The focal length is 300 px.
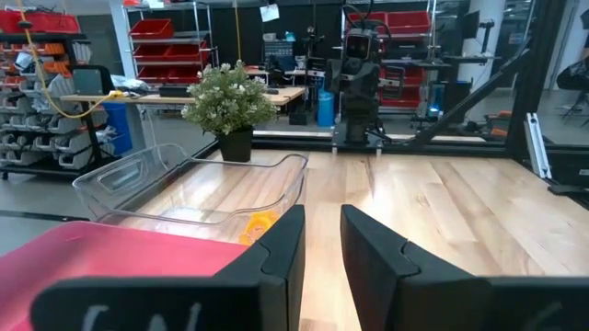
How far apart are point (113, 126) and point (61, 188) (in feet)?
2.815

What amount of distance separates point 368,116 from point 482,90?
0.261 metres

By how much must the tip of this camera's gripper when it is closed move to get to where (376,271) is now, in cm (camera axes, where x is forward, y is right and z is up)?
(-3.9, 0.9, -0.5)

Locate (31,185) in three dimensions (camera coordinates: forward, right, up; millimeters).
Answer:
(3164, -2852, -179)

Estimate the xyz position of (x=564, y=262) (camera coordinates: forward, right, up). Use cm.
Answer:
(35.9, 32.6, -11.5)

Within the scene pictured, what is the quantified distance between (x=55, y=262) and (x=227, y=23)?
5.404 meters

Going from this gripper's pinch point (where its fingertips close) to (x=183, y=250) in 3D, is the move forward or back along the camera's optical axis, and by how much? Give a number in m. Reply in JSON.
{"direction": "forward", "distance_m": 0.208}

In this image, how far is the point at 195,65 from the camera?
4961 mm

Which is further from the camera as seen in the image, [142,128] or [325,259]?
[142,128]

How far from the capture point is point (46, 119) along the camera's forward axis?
2940mm

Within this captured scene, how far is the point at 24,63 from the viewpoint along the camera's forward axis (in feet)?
8.345

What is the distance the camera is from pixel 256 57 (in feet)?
16.743

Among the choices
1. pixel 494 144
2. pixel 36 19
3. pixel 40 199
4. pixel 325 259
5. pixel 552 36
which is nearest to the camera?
pixel 325 259

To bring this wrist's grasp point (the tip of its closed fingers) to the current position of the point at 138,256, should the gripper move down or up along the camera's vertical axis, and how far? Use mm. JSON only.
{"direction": "down", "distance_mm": 81}

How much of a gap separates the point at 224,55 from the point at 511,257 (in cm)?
544.1

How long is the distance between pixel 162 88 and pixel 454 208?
270.4cm

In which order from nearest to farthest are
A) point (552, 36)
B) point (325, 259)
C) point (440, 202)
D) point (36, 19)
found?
point (325, 259) → point (440, 202) → point (552, 36) → point (36, 19)

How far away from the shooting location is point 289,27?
486.4cm

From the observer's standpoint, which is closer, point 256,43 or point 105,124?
point 105,124

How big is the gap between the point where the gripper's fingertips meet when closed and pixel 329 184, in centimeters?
48.3

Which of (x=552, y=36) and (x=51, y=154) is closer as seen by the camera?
(x=552, y=36)

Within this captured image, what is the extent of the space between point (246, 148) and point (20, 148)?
148.45 inches

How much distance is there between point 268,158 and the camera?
0.733m

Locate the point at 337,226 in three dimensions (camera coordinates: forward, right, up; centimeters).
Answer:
(44.2, 6.0, -8.6)

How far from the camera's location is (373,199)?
0.525 m

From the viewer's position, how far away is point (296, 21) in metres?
4.816

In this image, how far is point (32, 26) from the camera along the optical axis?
2500 mm
